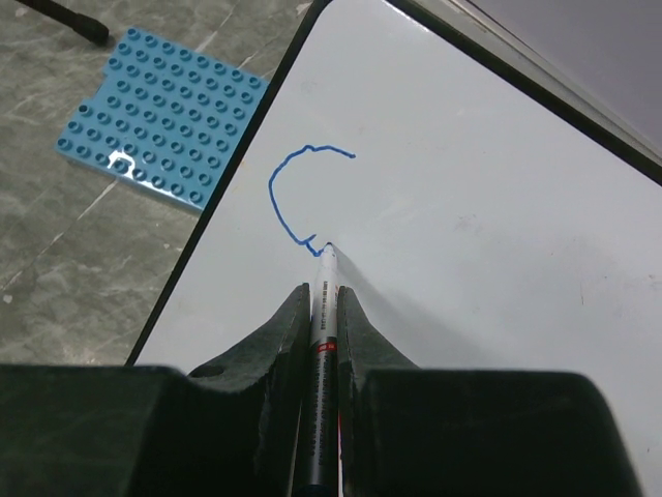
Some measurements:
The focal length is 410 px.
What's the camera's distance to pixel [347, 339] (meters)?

roughly 0.095 meters

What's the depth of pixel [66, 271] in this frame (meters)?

roughly 0.314 meters

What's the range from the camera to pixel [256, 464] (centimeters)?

roughly 6.5 centimeters

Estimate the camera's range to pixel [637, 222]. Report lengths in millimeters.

roughly 166 millimeters

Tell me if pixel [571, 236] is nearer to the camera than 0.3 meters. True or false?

true

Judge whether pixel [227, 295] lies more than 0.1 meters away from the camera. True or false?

true

